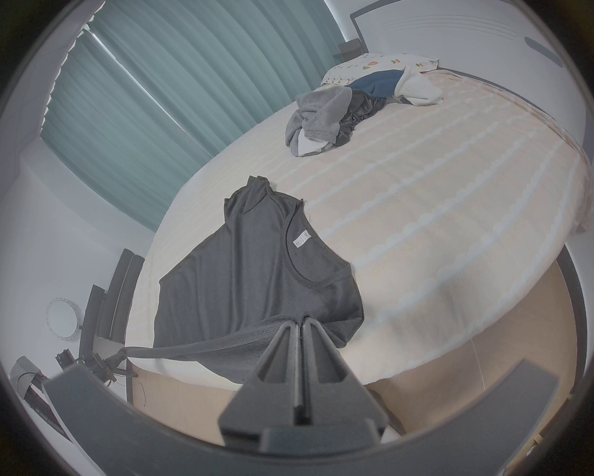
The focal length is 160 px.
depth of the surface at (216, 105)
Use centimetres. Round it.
Around 109 centimetres
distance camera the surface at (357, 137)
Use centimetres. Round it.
Around 36 centimetres
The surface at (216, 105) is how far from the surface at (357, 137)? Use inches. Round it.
Around 58 inches
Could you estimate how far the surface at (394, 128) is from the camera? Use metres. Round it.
Around 0.32 metres
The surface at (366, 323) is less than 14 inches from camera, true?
Yes
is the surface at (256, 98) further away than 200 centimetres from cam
No
